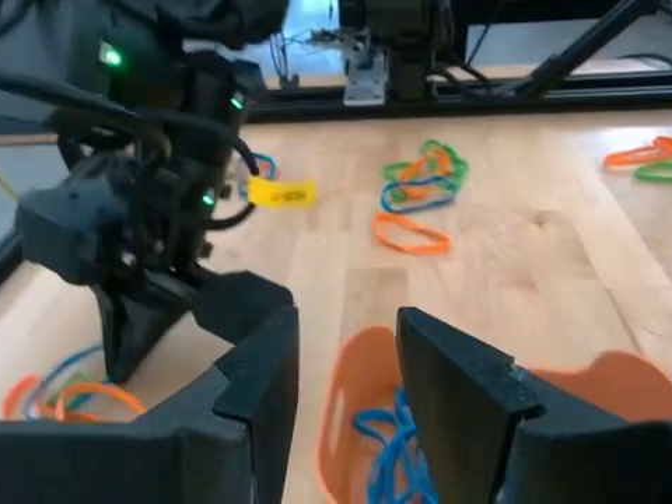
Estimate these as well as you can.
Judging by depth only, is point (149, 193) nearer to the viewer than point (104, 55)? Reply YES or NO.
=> NO
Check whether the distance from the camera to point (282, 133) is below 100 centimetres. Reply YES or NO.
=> YES
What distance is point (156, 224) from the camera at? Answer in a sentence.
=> Relative to the camera, point (156, 224) sits at a depth of 23.9 centimetres.
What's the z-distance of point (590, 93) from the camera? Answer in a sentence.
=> The range from the camera to point (590, 93) is 55.7 centimetres.
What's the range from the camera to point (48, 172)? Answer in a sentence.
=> From the viewpoint of this photo, point (48, 172) is 232.4 centimetres away.
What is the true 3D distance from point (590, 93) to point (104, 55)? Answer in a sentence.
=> Point (104, 55) lies at a distance from point (590, 93) of about 55.5 centimetres.
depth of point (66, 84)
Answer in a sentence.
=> Seen from the camera, point (66, 84) lies at a depth of 17.4 centimetres.
